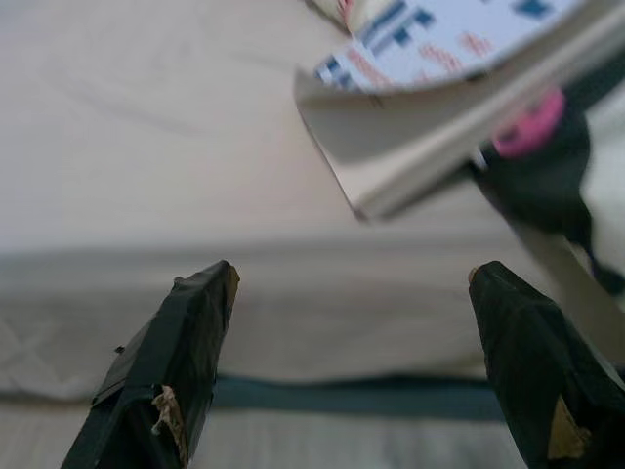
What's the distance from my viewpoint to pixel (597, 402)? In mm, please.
It's 60 millimetres away.
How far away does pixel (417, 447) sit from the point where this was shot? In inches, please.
That's 23 inches.
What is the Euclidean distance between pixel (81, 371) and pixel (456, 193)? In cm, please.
Around 34 centimetres.
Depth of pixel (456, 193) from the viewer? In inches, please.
Depth: 9 inches.
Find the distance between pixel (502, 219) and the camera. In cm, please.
It's about 21 centimetres away.
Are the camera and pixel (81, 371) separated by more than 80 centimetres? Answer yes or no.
no
